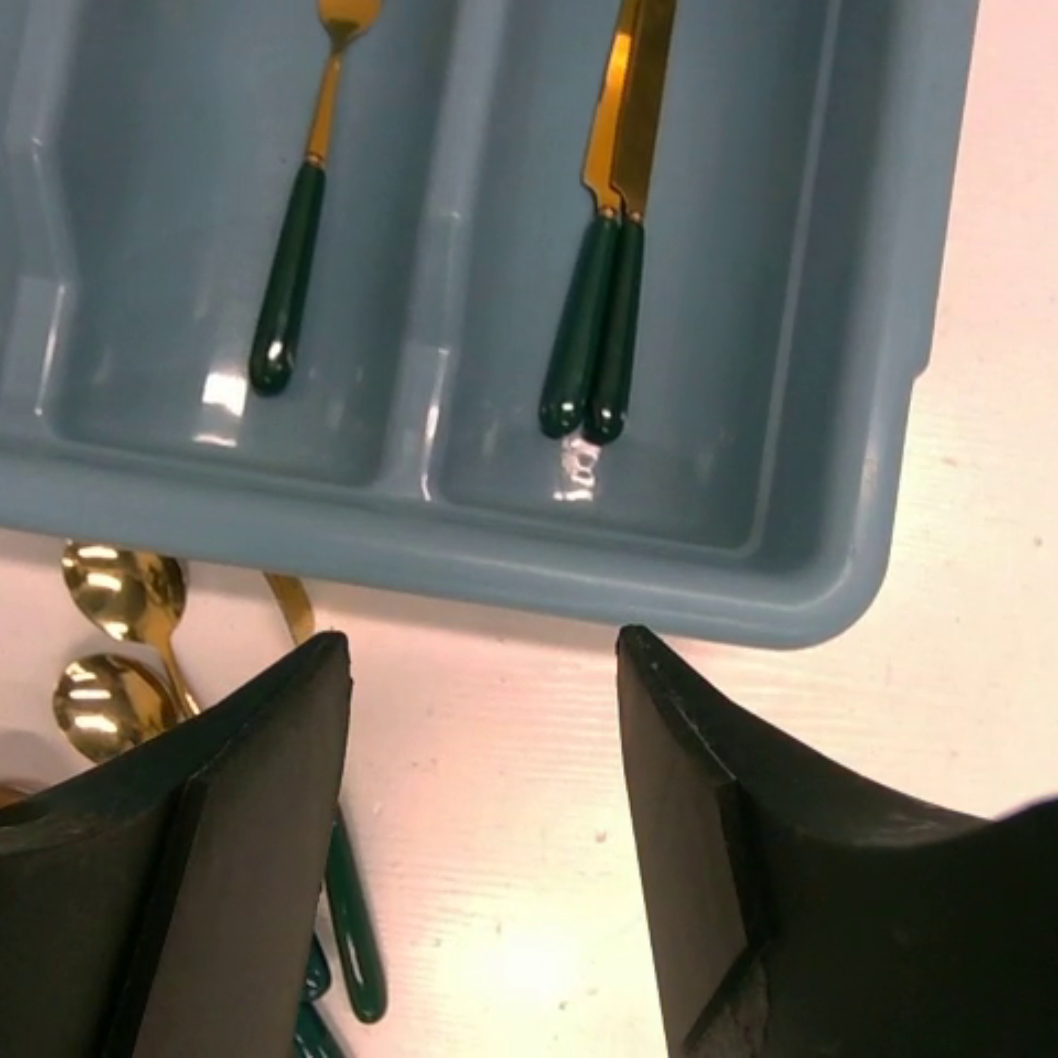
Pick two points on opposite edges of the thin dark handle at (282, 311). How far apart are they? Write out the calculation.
Real size ≈ 8.6 cm
Edges: (266, 394), (312, 160)
Size in the image = √((312 - 266)² + (394 - 160)²) = 238 px
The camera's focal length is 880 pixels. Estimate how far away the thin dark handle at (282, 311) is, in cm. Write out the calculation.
Distance = focal length · real size / size in the image = 880 · 8.6 / 238 = 31.8 cm
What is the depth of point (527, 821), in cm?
32.1
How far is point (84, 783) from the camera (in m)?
0.09
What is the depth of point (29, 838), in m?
0.07
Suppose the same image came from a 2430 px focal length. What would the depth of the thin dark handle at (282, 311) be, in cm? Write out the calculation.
Distance = focal length · real size / size in the image = 2430 · 8.6 / 238 = 87.8 cm
